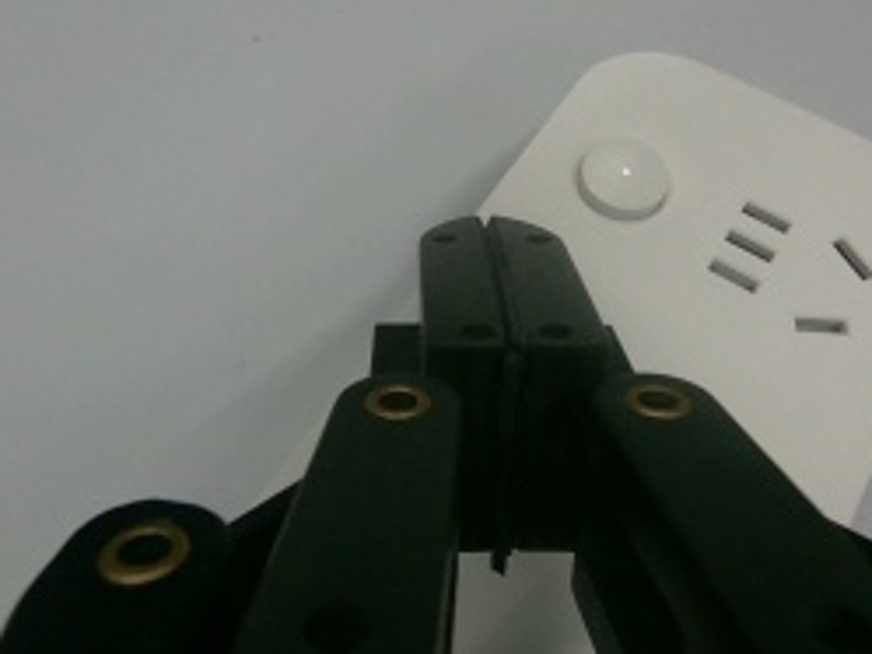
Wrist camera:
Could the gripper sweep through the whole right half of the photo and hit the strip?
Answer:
Yes
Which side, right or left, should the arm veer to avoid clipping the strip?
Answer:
Left
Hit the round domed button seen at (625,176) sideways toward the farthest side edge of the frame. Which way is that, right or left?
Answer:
Left
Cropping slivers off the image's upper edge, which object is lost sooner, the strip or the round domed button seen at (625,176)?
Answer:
The round domed button
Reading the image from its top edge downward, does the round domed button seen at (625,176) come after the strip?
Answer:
No
